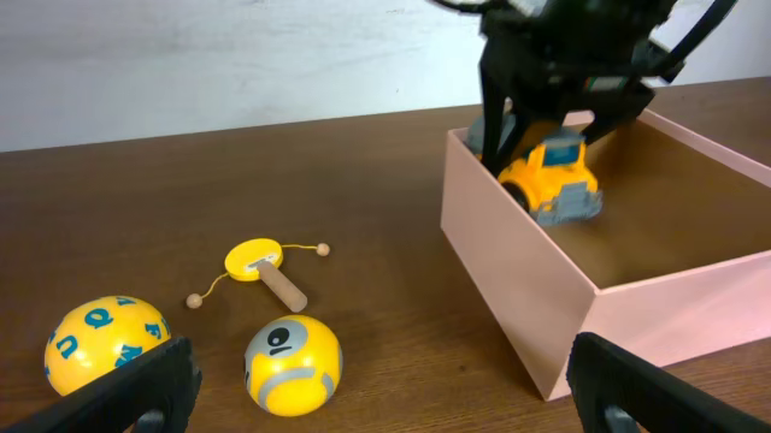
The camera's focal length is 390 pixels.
Which side of the toy vehicle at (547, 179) is the inner side, facing the yellow ball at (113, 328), in the image, left or right?
left

Were the yellow ball swapped with the toy vehicle, would the yellow ball move toward the left side of the frame?
no

